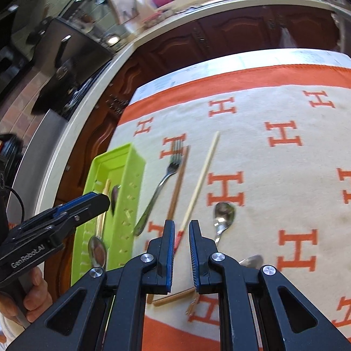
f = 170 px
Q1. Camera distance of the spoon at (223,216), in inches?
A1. approx. 7.1 inches

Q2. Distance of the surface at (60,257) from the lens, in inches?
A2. approx. 13.5 inches

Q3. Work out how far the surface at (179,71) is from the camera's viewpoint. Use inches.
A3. approx. 16.2 inches

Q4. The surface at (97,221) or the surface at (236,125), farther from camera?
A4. the surface at (97,221)

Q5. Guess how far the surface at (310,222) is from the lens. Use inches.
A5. approx. 5.1 inches

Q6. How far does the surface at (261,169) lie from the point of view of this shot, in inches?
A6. approx. 7.3 inches

